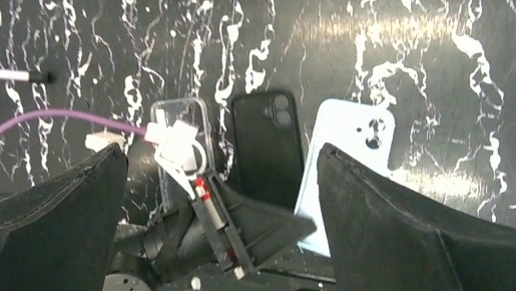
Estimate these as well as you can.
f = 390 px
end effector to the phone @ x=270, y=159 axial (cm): 16.2
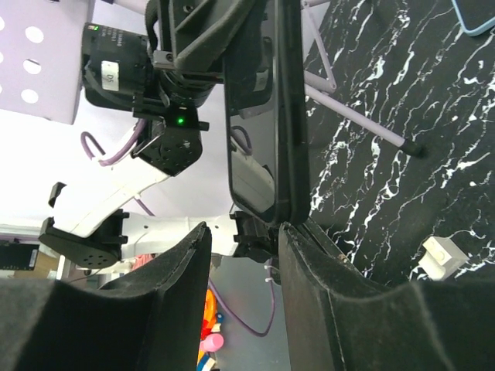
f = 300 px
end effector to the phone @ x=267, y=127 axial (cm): 3.7
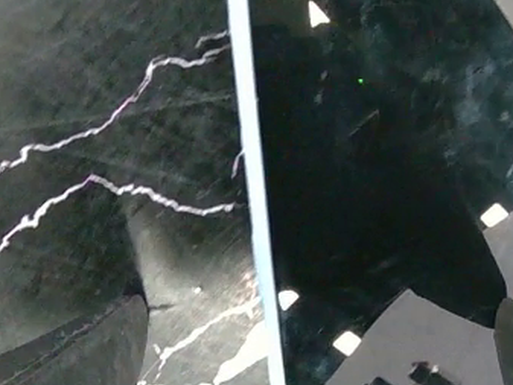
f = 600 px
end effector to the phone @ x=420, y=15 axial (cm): 2.8
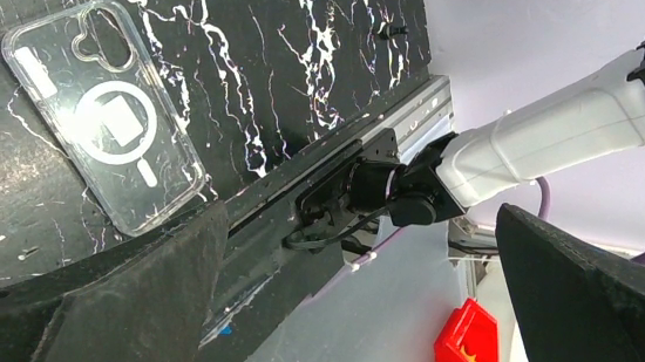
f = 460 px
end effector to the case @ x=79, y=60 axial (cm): 14.8
